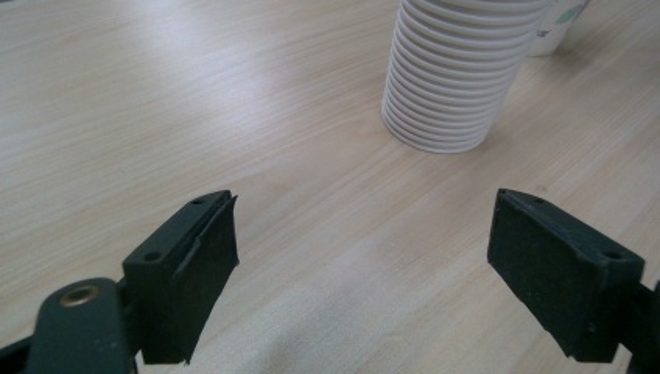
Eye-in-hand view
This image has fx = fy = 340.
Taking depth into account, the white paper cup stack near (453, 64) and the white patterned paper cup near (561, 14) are 17.3 cm apart.
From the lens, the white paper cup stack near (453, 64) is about 16.7 cm away.
